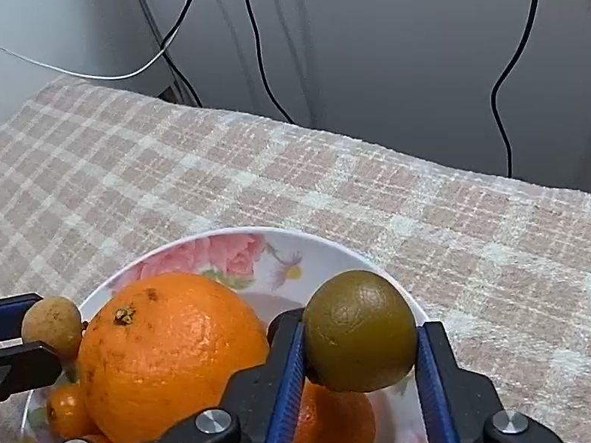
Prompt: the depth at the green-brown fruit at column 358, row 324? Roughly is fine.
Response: 11 cm

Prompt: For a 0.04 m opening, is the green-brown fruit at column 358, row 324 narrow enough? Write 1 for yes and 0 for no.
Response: 1

